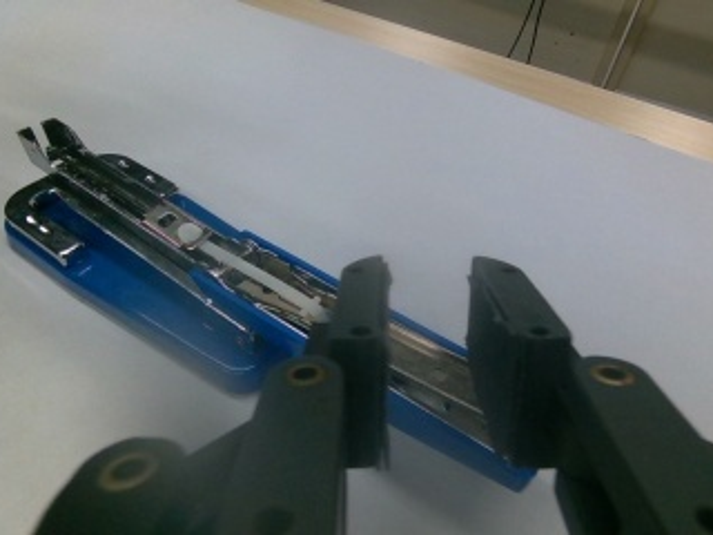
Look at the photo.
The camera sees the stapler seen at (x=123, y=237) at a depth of 6.9 inches.
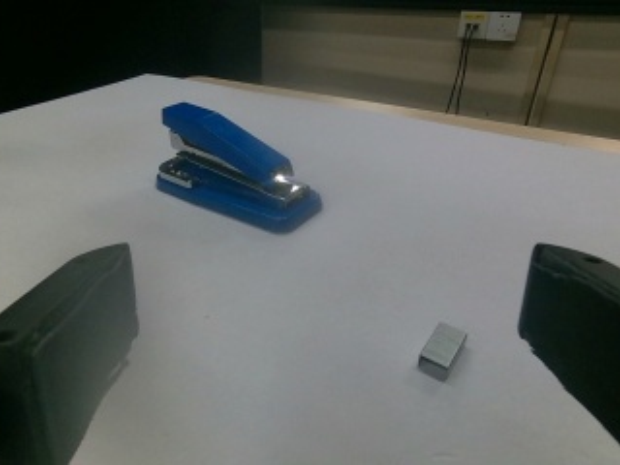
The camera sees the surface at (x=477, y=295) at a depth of 8.7 inches.
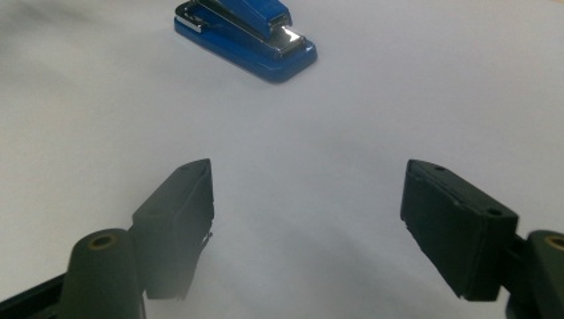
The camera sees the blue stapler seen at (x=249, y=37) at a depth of 8.3 inches.
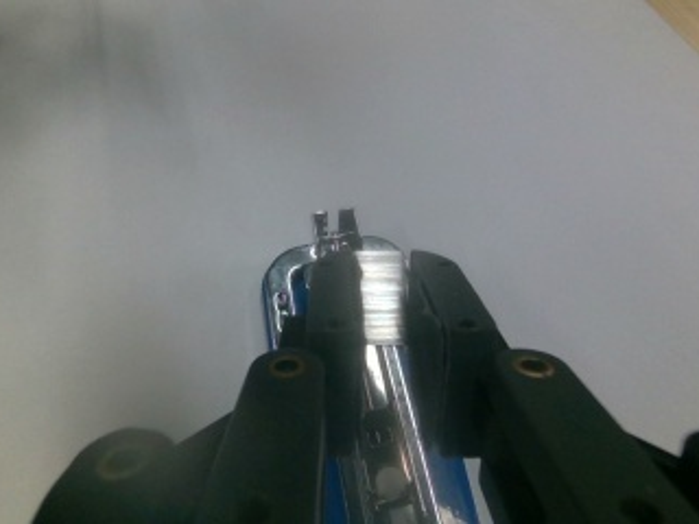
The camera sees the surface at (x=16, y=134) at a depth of 9.1 inches.
